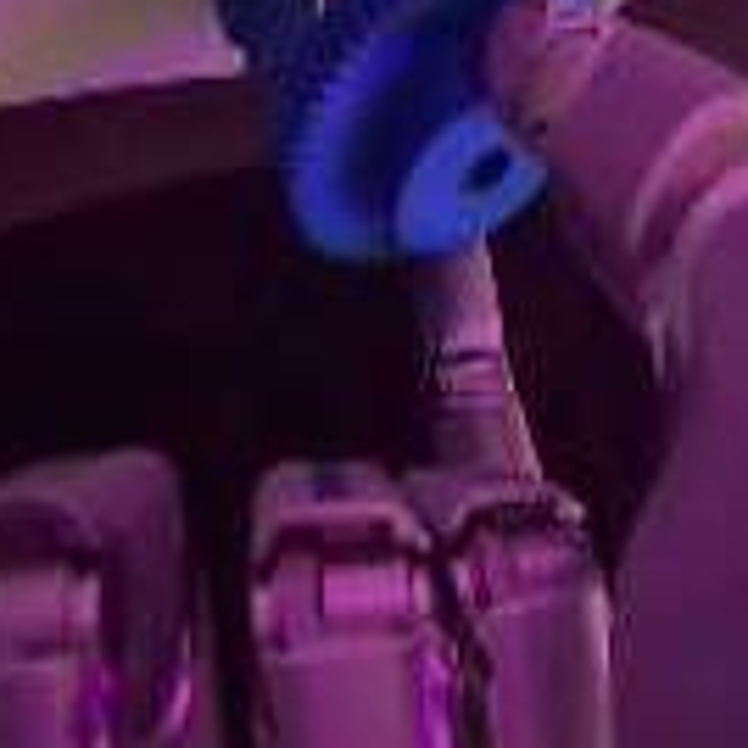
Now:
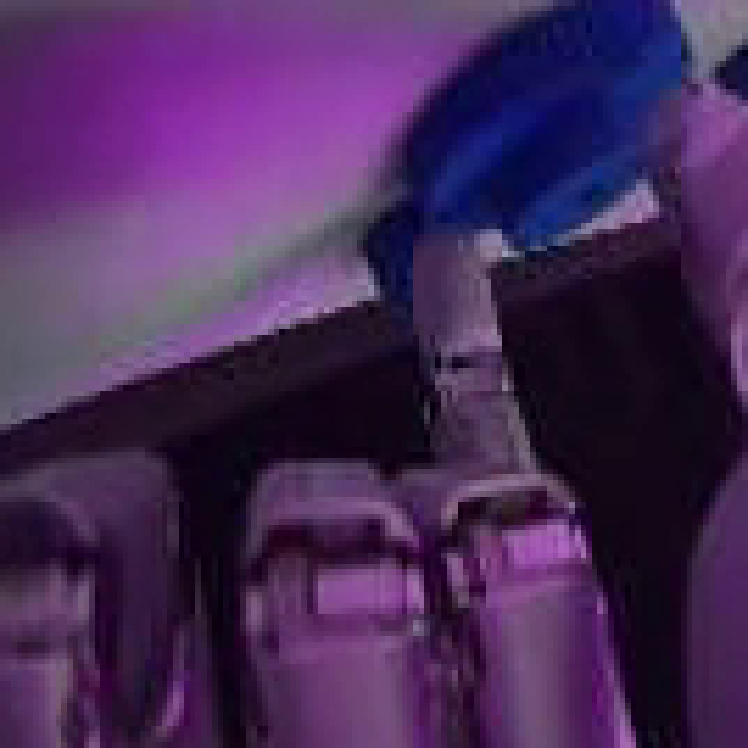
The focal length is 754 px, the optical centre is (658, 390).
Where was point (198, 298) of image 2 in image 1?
[38, 23]
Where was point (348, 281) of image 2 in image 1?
[205, 43]
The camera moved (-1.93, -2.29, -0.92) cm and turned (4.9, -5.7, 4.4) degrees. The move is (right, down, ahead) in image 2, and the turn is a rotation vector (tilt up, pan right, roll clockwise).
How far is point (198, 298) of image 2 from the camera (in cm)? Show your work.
Same point in image 1: (38, 23)
Lens distortion: too large to triangulate
Depth ≈ 13.3 cm
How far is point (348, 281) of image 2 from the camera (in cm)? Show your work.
Same point in image 1: (205, 43)
Lens distortion: too large to triangulate
Depth ≈ 17.7 cm
